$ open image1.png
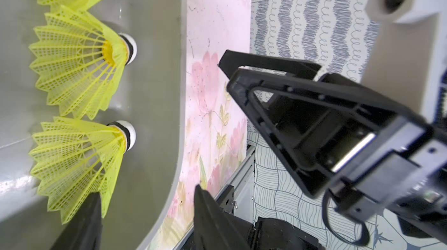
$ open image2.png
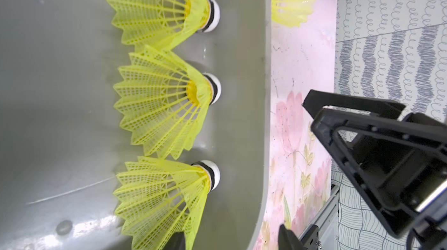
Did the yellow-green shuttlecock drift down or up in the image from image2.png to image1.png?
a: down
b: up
b: up
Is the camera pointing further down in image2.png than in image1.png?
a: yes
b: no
b: no
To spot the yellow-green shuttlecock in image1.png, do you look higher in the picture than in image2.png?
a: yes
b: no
a: yes
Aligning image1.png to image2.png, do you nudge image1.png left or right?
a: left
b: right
b: right
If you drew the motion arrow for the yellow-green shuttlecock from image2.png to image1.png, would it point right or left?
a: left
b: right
a: left
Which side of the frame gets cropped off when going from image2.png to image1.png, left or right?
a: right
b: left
b: left
